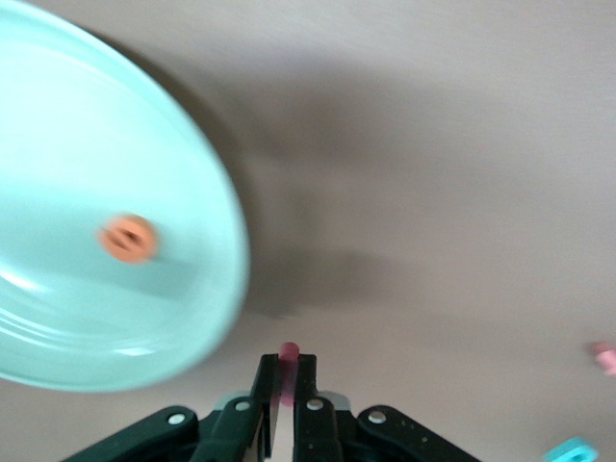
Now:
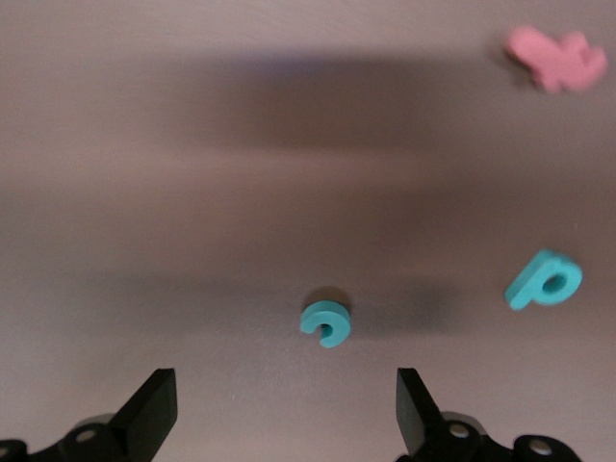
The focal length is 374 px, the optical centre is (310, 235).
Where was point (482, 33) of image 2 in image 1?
[584, 337]
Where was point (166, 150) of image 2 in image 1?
[392, 354]
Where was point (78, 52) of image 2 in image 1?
[374, 304]
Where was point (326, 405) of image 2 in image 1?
out of view
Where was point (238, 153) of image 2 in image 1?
[432, 362]
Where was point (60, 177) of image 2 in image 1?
[319, 354]
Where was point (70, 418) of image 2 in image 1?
out of view
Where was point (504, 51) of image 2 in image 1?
[591, 346]
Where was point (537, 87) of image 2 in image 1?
[601, 364]
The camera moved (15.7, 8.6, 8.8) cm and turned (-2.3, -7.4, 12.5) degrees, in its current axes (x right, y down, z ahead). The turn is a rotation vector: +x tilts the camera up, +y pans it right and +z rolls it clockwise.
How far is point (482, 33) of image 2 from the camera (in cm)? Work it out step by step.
Same point in image 1: (584, 337)
Lens distortion: small
Corrected for the turn = (584, 337) rotated by (2.3, 7.4, -12.5) degrees = (680, 258)
Shift in y = 258 - 33 = 225 px
Pixels from centre = 258 - 235 = 23 px
Depth = (focal length * move down - pixels from centre * move ahead) / shift = (374 * 8.6 - 23 * 8.8) / 225 = (3216.4 - 202.4) / 225 = 3014 / 225 = 13.4 cm
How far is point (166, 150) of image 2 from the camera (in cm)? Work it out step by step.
Same point in image 1: (392, 354)
Lens distortion: small
Corrected for the turn = (392, 354) rotated by (2.3, 7.4, -12.5) degrees = (466, 316)
Shift in x = 466 - 166 = 300 px
Pixels from centre = 466 - 310 = 156 px
Depth = (focal length * move right - pixels from centre * move ahead) / shift = (374 * 15.7 - 156 * 8.8) / 300 = (5871.8 - 1372.8) / 300 = 4499 / 300 = 15.0 cm
